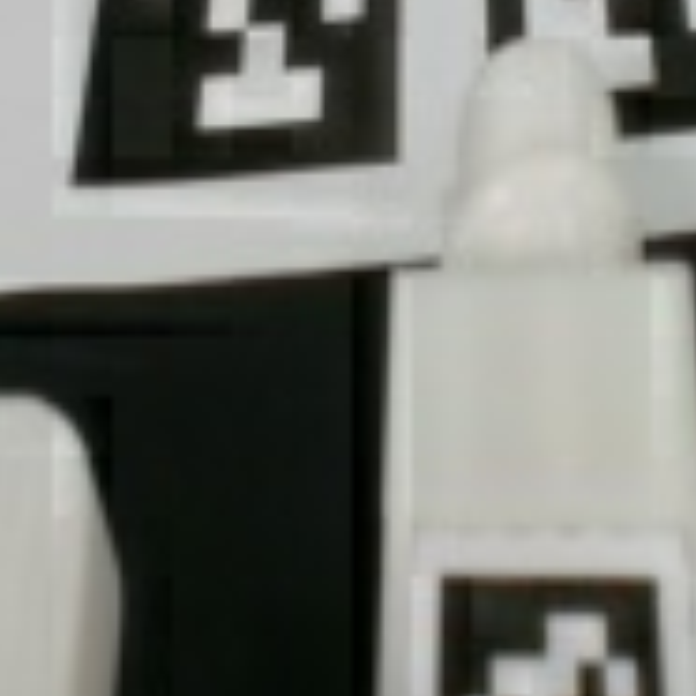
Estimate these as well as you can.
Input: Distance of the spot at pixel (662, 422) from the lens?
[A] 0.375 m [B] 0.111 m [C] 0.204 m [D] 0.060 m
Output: B
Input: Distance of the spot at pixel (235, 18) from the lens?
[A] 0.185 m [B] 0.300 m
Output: A
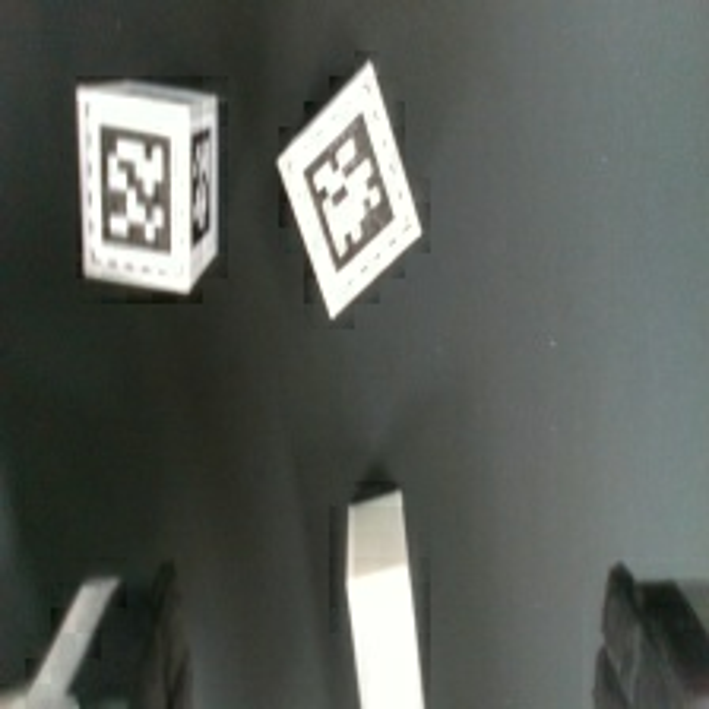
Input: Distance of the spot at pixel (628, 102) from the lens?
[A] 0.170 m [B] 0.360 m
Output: A
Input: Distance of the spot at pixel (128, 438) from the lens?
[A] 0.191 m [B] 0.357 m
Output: A
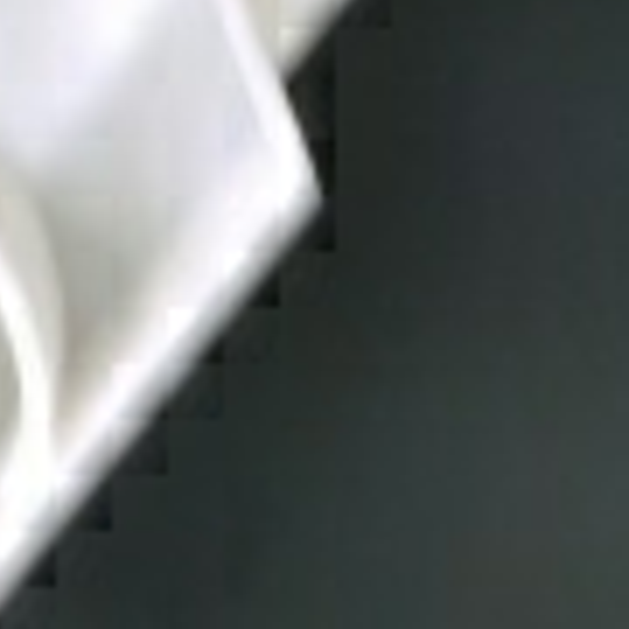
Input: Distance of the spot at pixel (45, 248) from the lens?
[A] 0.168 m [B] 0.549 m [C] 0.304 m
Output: A
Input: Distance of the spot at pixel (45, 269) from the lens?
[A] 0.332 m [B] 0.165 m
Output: B
